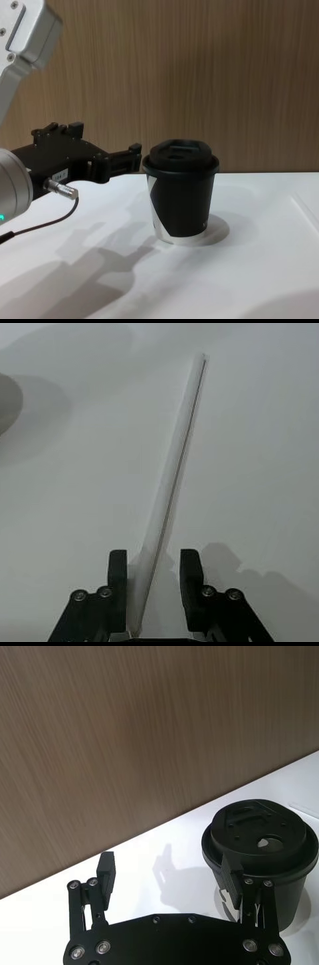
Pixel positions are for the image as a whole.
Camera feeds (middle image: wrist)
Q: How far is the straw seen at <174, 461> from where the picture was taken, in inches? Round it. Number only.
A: 9
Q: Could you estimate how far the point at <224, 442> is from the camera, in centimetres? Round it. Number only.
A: 24
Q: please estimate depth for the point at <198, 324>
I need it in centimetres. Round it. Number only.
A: 33
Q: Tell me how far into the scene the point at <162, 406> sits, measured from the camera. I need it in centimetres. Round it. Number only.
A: 26
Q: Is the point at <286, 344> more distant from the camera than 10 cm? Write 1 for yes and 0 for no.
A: 1
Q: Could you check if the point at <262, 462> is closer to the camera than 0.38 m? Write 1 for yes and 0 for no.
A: 1
